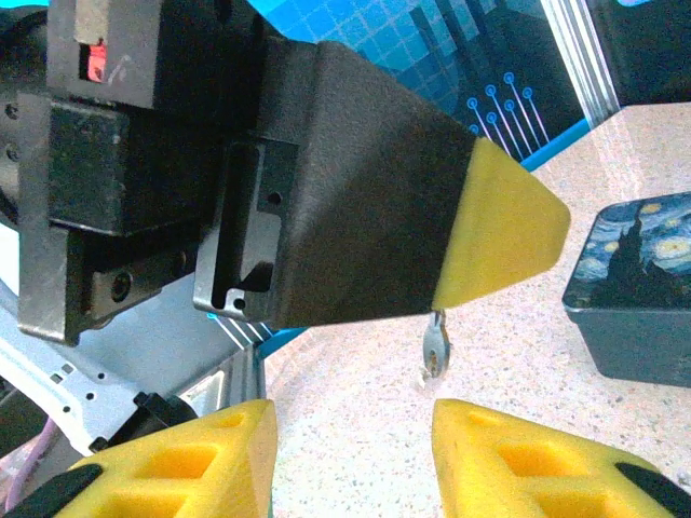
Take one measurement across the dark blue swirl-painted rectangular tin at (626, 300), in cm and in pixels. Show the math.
Real span ≈ 14.2 cm
Edges: (626, 202), (626, 378)
Span in pixels = 378 − 202 = 176 px
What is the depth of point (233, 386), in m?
0.645
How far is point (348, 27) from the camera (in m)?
0.628
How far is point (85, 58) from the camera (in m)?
0.064
